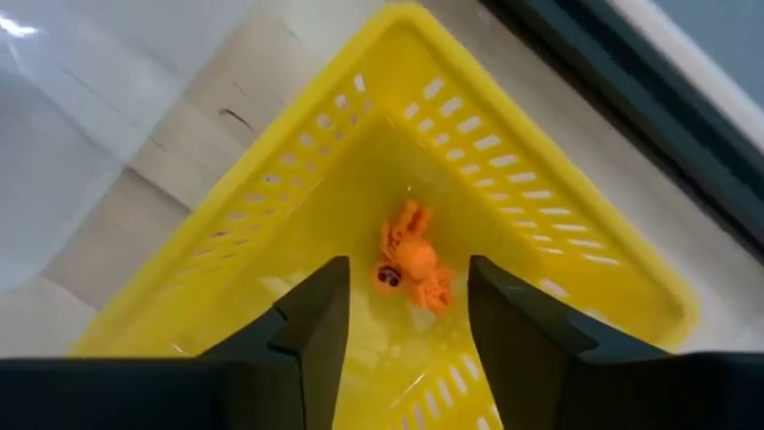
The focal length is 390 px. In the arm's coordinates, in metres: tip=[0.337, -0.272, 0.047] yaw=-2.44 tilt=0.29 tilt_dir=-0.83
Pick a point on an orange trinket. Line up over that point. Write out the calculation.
Orange trinket: at (411, 264)
Where the gripper would land: (411, 261)
Error right in the image: about 0.000 m
Error up in the image: about -0.001 m
Image right, in the arm's axes = (cos(yaw), sin(yaw)) = (cos(-2.44), sin(-2.44)) = (-0.764, -0.645)
Image up, in the arm's axes = (-sin(yaw), cos(yaw)) = (0.645, -0.764)
Move = error right * image right + error up * image up = 0.000 * (-0.764, -0.645) + (-0.001) * (0.645, -0.764) = (-0.001, 0.001) m
Target = tip + move = (0.337, -0.272) + (-0.001, 0.001) = (0.336, -0.271) m
Distance to move = sqrt((-0.001)^2 + 0.001^2) = 0.001 m
Lined up before the move (within 0.02 m)? 0.001 < 0.02, so yes
